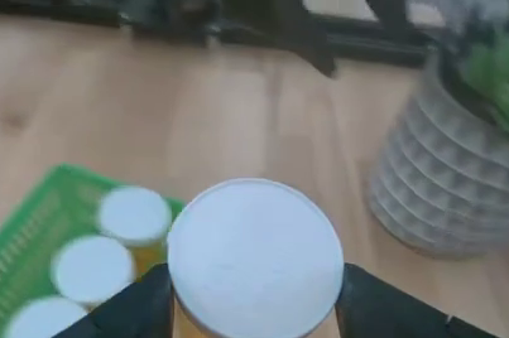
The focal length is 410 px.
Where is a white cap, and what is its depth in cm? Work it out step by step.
Position in the image: (255, 256)
Opposite edges: (168, 263), (342, 263)
Apparent size = 342 - 168 = 174 px
Physical size ≈ 4.5 cm
Distance from the camera = focal length · physical size / apparent size = 410 · 4.5 / 174 = 10.6 cm
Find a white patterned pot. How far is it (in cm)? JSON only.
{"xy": [462, 182], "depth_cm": 28.8}
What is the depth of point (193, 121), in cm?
43.0
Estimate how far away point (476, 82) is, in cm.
26.3
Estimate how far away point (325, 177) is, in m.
0.397
